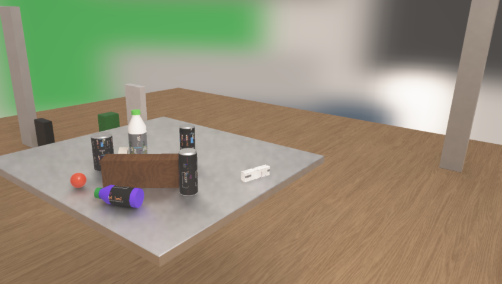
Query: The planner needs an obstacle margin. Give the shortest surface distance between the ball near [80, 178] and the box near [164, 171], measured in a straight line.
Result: 5 cm.
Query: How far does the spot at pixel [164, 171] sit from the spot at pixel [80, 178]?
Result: 25 cm.
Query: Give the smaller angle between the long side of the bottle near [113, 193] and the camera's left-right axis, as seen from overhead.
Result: 12°.
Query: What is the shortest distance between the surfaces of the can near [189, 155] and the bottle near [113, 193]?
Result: 10 cm.
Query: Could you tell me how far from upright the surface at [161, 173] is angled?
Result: 0°.
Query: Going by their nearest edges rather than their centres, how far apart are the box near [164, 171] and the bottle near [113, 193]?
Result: 7 cm.
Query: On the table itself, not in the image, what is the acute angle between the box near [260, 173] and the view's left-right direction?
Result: 39°.
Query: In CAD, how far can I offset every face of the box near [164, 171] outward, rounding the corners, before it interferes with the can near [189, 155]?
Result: 2 cm.
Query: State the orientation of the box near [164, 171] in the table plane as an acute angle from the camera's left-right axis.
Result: 5°.
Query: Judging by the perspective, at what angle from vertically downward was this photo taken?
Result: 72°.
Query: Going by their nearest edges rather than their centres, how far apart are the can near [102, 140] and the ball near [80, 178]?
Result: 9 cm.
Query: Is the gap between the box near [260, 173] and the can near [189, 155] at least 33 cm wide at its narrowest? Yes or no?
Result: No.
